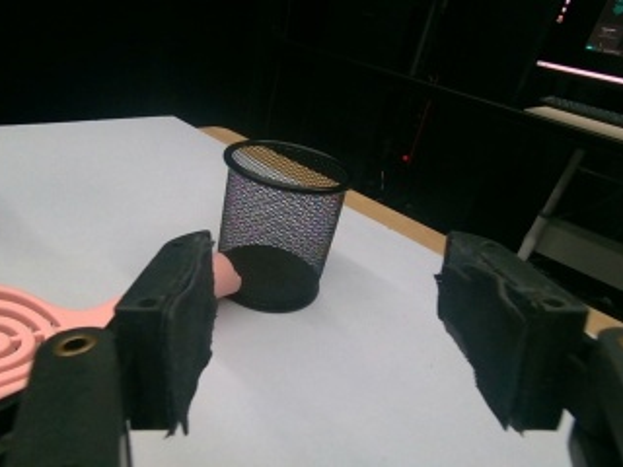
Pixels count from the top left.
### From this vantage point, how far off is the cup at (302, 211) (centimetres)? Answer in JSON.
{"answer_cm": 26.5}

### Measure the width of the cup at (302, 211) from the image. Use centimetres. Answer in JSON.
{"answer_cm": 7.8}

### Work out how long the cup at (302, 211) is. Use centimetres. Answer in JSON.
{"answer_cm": 12.6}

